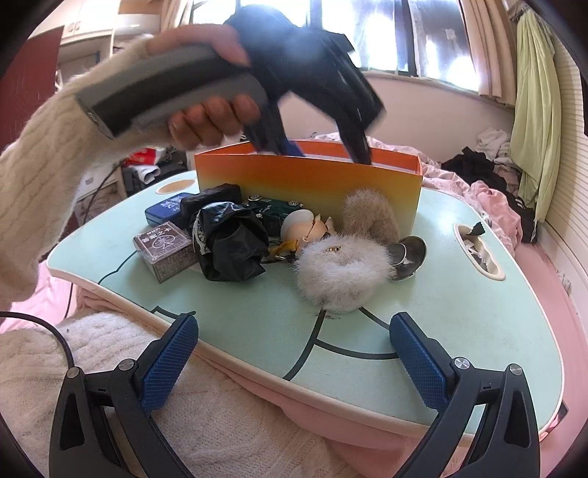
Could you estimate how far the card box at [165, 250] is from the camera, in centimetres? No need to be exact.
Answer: 15 centimetres
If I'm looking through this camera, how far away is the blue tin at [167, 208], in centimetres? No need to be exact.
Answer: 22 centimetres
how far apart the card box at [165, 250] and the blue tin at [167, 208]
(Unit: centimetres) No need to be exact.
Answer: 9 centimetres
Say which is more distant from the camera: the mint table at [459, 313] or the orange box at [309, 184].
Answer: The orange box
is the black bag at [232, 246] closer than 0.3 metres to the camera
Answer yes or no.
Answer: Yes
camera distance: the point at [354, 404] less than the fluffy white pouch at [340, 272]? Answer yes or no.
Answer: Yes
